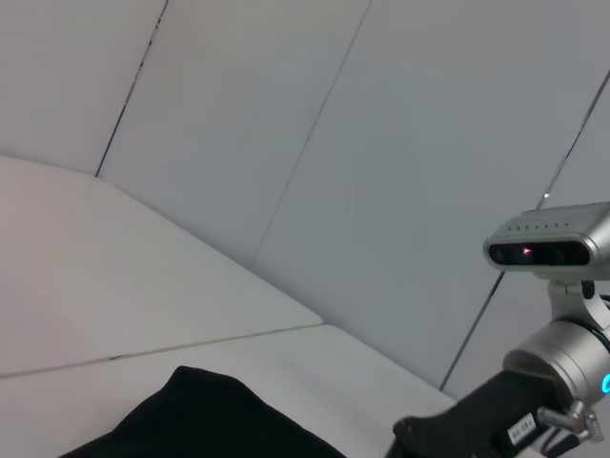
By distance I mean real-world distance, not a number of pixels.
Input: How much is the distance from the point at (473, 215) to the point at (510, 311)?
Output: approximately 0.149 m
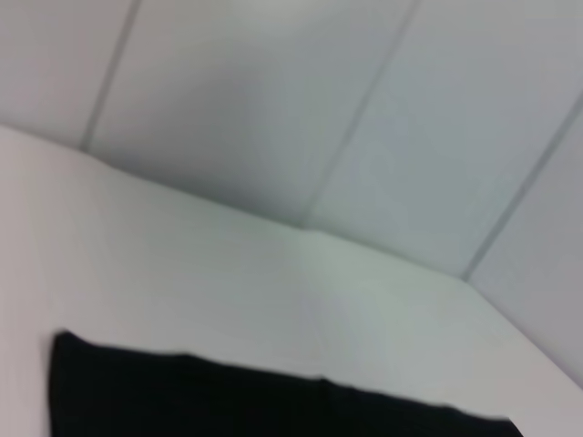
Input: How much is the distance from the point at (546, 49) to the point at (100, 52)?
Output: approximately 0.724 m
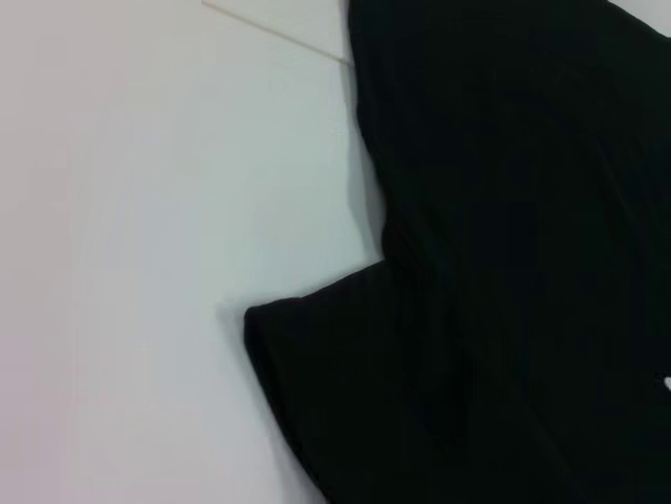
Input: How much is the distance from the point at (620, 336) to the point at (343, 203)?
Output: approximately 0.159 m
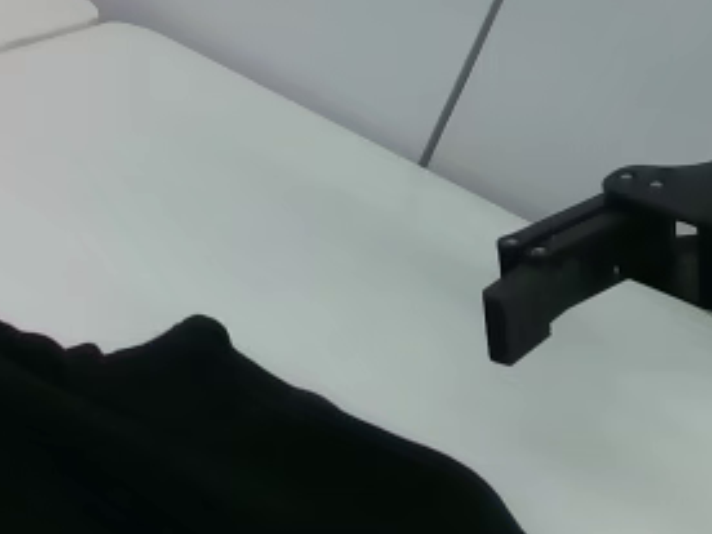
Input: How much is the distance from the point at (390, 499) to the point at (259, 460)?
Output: approximately 0.046 m
